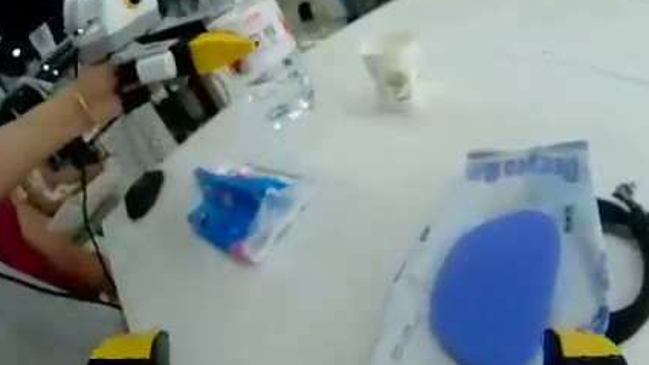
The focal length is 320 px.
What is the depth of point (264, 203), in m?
0.271
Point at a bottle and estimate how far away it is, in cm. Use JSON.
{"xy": [235, 2], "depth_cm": 19.0}
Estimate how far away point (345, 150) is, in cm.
34.9
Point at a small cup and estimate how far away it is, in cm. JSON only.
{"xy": [393, 55], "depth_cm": 31.9}
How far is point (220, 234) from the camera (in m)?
0.301
